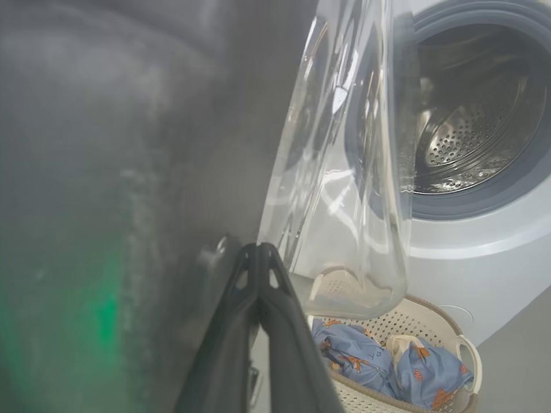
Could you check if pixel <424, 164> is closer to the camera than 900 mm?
Yes
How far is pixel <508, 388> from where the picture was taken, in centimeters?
That's 60.0 cm.
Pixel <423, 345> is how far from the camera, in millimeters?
About 549 mm from the camera.
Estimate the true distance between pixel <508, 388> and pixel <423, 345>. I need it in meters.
My estimate is 0.269 m.
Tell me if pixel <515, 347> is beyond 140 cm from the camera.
No
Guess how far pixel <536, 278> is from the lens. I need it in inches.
Around 20.3 in.
